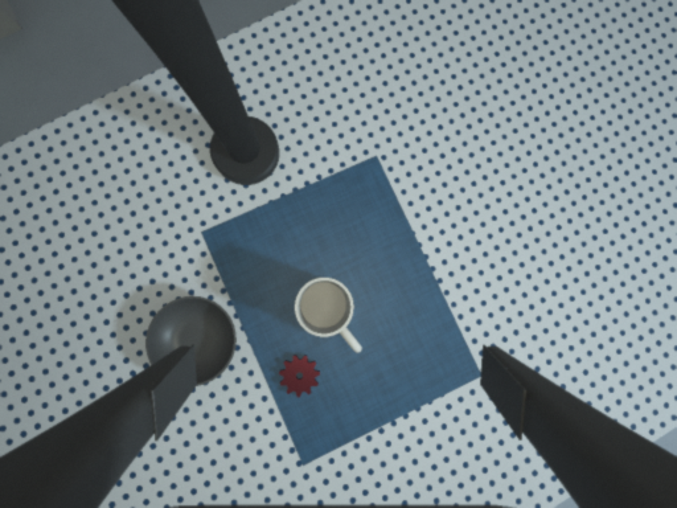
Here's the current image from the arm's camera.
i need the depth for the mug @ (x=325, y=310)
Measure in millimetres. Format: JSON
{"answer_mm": 520}
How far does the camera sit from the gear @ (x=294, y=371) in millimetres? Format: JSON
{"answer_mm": 506}
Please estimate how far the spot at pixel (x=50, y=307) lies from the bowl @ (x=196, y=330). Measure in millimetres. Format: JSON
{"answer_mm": 188}
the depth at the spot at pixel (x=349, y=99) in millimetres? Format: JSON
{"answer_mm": 554}
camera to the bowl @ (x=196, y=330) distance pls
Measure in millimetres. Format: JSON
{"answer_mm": 509}
